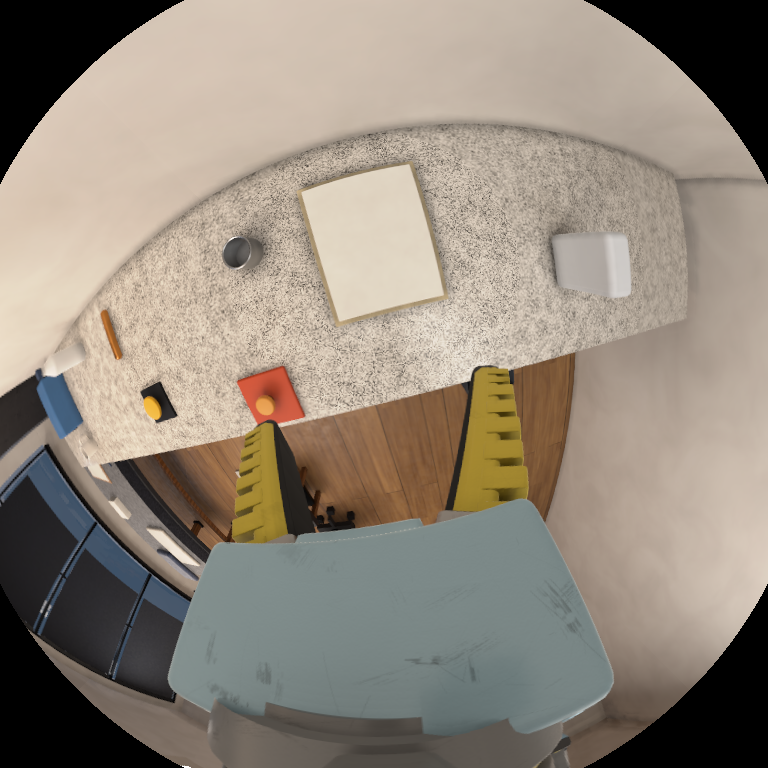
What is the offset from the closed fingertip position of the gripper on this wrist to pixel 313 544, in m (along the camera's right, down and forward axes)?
(-0.010, 0.016, -0.092)

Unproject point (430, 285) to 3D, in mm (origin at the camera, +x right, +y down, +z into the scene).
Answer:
(84, -178, 444)

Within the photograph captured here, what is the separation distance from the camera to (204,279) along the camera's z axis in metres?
0.43

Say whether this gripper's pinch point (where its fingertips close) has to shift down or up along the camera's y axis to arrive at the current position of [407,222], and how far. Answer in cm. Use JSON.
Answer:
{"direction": "up", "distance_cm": 30.0}

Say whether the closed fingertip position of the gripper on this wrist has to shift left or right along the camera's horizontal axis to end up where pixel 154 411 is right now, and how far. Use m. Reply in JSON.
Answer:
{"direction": "left", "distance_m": 0.626}

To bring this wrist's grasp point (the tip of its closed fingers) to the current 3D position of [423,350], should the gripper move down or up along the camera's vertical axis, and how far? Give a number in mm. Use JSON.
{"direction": "up", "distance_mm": 86}

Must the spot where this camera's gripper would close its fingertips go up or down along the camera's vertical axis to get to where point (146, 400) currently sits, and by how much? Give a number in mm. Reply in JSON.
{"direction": "down", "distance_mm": 27}

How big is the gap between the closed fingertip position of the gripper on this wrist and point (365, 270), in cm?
36.4

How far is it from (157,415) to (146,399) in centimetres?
5.5

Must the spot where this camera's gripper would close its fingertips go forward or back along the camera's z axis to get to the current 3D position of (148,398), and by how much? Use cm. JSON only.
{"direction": "forward", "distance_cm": 36.3}

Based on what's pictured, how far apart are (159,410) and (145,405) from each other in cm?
5.8

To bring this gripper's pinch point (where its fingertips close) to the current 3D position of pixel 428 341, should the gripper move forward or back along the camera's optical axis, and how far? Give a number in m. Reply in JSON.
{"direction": "forward", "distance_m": 0.377}

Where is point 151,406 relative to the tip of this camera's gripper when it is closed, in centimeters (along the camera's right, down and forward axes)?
(-63.1, 4.4, 37.3)

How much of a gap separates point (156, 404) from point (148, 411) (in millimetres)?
54

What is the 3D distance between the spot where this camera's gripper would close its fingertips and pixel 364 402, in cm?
43.1

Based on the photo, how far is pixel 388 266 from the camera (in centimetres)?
42.8

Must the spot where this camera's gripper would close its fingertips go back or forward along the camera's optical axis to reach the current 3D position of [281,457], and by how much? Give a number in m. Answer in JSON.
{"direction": "back", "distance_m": 0.035}

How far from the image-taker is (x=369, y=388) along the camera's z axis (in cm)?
55.4

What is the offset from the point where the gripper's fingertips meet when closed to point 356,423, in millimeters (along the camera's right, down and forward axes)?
(-171, 234, 1506)

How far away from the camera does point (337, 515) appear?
203.4 cm
